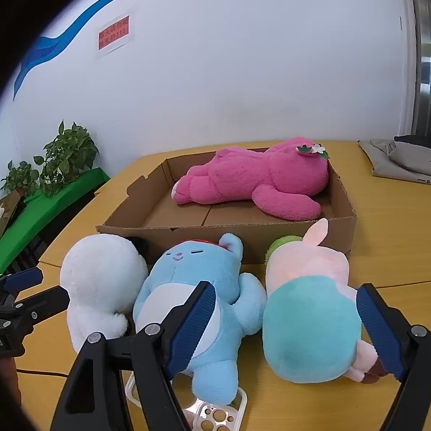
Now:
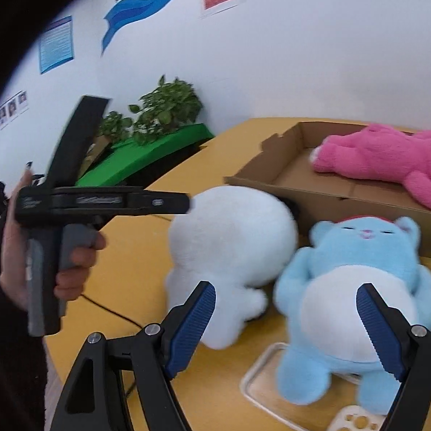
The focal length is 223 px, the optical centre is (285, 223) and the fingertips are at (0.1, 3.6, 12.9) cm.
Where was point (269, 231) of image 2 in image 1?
[118, 267]
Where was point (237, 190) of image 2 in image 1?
[97, 237]
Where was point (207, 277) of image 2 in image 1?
[85, 309]
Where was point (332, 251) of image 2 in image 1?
[155, 275]
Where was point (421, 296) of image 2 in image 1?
[239, 301]
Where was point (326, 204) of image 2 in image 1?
[166, 236]
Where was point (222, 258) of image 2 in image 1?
[91, 293]
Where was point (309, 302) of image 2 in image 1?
[140, 317]
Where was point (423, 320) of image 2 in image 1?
[237, 323]
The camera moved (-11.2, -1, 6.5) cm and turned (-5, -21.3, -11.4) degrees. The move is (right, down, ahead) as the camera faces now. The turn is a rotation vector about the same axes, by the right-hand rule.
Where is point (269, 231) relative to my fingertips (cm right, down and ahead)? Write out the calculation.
In image 1: (118, 267)
Lens distortion: too large to triangulate
Estimated depth: about 23.1 cm
Right of the camera = (x - centre x) * depth / focal length = (269 - 285) * 23.1 / 223 = -1.7 cm
Down from the camera = (y - centre y) * depth / focal length = (231 - 223) * 23.1 / 223 = 0.8 cm
From the fingertips = (right, down, depth) - fingertips = (-1.7, 0.8, 23.1) - (0.1, 3.6, 12.9) = (-1.8, -2.8, 10.2) cm
Would the fingertips close on that exact spot? no
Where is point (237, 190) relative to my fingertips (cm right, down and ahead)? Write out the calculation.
In image 1: (97, 237)
Lens distortion: too large to triangulate
Estimated depth: about 25.6 cm
Right of the camera: about -5.7 cm
Down from the camera: about -4.0 cm
From the fingertips = (right, down, depth) - fingertips = (-5.7, -4.0, 25.6) - (0.1, 3.6, 12.9) = (-5.8, -7.6, 12.7) cm
Would the fingertips close on that exact spot? no
